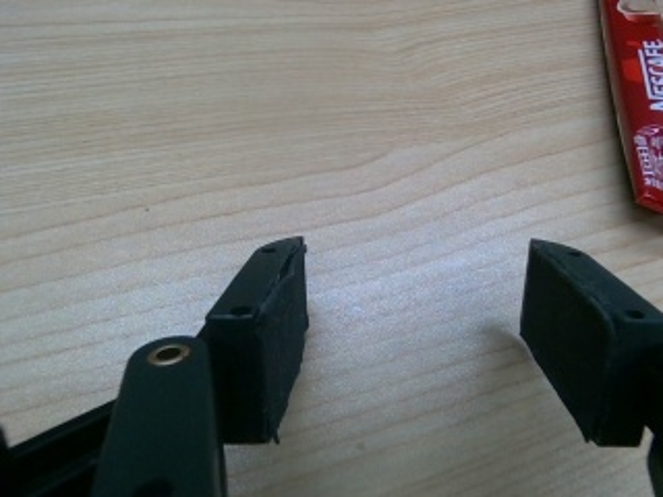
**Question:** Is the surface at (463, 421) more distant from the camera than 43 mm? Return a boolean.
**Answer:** true

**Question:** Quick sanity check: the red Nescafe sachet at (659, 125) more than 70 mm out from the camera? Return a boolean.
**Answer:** true

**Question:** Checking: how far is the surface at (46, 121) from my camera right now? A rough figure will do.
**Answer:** roughly 146 mm

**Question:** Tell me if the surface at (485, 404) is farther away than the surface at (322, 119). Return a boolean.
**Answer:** false

